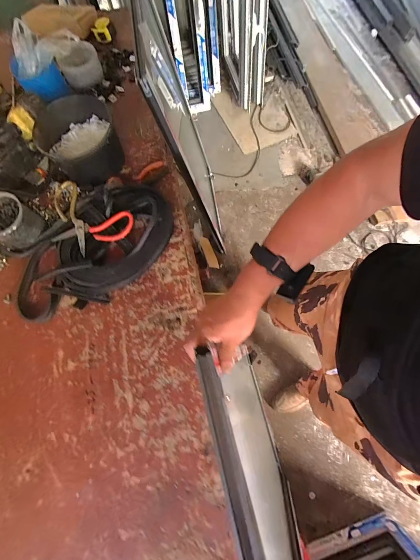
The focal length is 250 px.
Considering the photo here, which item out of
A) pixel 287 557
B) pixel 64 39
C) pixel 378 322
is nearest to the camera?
pixel 378 322

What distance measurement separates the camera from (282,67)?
1.44 meters

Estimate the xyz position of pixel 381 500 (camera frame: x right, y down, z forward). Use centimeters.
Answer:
(73.2, 94.0, 105.5)

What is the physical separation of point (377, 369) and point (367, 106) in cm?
172.6

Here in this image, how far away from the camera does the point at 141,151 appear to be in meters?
0.66

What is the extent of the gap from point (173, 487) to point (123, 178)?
685 millimetres

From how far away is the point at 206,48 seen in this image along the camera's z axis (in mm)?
1429

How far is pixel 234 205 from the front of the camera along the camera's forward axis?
144.0 cm

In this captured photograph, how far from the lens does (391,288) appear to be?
1.179 ft

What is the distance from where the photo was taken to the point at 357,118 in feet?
4.67

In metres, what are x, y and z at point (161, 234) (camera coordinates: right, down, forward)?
(-0.115, -0.107, 0.581)

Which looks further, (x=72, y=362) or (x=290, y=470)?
(x=290, y=470)

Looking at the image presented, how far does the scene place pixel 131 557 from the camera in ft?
1.38

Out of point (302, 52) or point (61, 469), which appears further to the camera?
point (302, 52)

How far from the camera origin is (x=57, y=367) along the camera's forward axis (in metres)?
0.51

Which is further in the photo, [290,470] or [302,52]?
[302,52]

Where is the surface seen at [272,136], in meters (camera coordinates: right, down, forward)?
(0.378, -0.862, 1.484)

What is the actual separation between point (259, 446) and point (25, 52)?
1545mm

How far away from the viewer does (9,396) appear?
49.7cm

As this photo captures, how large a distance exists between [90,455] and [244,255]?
109.6 cm

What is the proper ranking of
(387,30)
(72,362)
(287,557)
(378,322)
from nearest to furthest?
(378,322)
(72,362)
(287,557)
(387,30)

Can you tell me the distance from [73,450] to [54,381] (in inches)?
5.24

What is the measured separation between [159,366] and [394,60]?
1.97 meters
